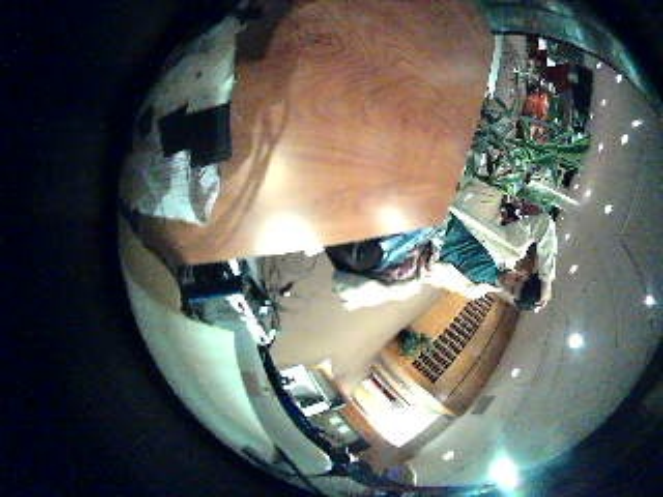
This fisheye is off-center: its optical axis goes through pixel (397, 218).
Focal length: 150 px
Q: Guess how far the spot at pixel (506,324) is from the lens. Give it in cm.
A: approx. 379.3 cm
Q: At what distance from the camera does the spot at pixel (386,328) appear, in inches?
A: approx. 113.2 in
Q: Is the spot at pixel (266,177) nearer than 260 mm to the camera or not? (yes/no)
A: yes
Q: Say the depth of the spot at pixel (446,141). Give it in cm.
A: approx. 28.3 cm
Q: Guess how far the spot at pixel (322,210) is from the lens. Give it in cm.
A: approx. 18.2 cm
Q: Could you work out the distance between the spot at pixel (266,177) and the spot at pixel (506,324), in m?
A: approx. 6.281 m
